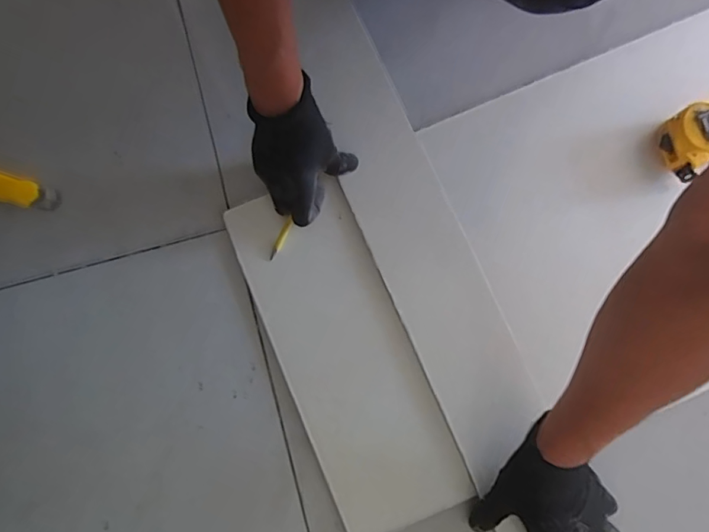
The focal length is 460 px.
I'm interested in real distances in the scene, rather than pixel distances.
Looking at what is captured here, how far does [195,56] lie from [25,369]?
38.7 centimetres

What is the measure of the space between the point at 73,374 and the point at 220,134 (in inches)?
11.92

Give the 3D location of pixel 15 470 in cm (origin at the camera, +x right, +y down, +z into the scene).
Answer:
(-33.8, 20.3, 45.7)

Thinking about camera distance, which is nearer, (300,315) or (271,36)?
(271,36)

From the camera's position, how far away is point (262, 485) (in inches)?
18.48

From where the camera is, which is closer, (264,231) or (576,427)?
(576,427)

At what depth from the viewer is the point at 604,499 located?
426 mm

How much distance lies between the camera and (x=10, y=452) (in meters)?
0.461

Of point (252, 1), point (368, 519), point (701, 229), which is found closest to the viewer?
point (701, 229)

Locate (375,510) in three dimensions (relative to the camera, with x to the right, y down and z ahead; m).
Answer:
(0.020, 0.242, 0.464)

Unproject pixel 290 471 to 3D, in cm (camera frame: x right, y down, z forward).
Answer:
(-6.5, 20.7, 47.1)

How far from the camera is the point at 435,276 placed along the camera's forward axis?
57.6 cm

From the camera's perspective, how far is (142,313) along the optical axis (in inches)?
19.45

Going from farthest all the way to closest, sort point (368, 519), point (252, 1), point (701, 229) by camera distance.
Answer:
point (368, 519) > point (252, 1) > point (701, 229)

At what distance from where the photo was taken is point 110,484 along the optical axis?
468 millimetres

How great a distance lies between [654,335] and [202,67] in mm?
508

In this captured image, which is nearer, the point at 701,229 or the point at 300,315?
the point at 701,229

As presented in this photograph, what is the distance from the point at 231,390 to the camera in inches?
19.07

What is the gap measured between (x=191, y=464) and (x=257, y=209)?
0.892 ft

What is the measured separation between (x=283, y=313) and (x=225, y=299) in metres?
0.069

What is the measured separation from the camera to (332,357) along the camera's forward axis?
1.613 ft

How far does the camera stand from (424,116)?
523 millimetres

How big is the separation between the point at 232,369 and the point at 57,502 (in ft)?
0.681
